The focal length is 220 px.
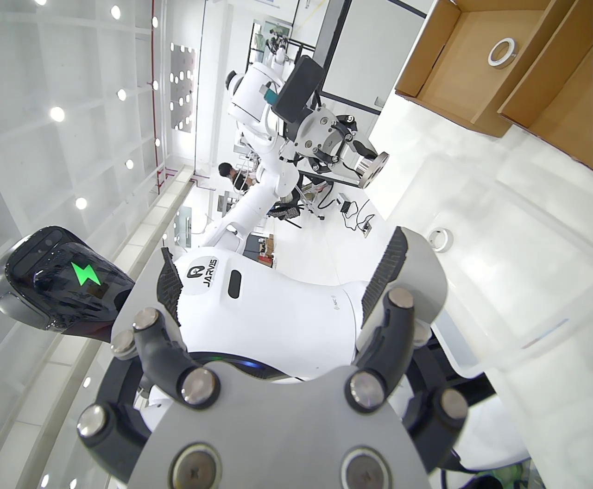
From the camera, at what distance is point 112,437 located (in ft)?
0.170

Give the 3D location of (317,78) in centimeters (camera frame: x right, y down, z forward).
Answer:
(3.6, -17.3, 24.1)

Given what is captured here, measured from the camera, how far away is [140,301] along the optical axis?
90 millimetres

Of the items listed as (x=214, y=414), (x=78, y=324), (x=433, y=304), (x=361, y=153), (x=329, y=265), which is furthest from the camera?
(x=329, y=265)

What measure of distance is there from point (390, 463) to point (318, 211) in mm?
3280

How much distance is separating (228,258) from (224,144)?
19.036 ft

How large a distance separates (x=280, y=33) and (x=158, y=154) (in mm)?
3809

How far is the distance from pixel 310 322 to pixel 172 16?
246.38 inches

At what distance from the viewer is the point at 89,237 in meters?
3.857

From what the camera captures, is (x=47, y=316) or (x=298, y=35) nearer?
(x=47, y=316)

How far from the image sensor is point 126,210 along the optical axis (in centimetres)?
464.4

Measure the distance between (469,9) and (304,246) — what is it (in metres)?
3.207

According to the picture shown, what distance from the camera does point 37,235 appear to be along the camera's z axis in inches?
14.95

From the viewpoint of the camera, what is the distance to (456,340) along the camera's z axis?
1.176 feet

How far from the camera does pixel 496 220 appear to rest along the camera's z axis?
1.098 ft

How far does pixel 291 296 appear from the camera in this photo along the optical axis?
46.8 cm

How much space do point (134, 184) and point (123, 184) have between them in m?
0.344

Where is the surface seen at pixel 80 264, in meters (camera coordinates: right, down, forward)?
(-0.388, 0.057, 0.413)

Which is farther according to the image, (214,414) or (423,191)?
(423,191)

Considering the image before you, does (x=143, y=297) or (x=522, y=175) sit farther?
(x=522, y=175)

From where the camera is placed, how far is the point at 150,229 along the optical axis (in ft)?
16.486

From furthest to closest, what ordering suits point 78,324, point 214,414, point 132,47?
1. point 132,47
2. point 78,324
3. point 214,414

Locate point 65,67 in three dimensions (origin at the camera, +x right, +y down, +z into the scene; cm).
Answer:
(-290.0, -222.2, 270.0)
